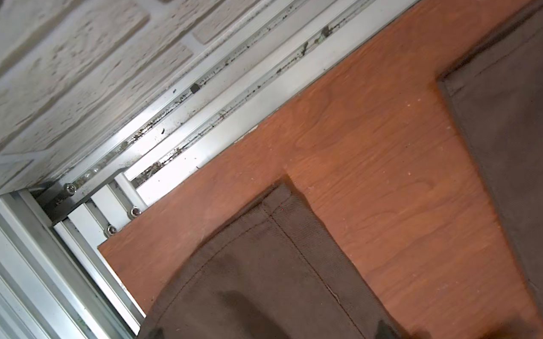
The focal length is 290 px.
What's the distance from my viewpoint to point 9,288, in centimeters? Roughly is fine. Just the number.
26

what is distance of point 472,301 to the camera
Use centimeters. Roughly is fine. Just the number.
25

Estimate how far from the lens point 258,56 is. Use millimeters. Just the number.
262

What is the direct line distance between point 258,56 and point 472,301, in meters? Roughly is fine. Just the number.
0.28

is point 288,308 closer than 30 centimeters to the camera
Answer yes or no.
Yes.

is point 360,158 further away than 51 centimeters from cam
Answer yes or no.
No.

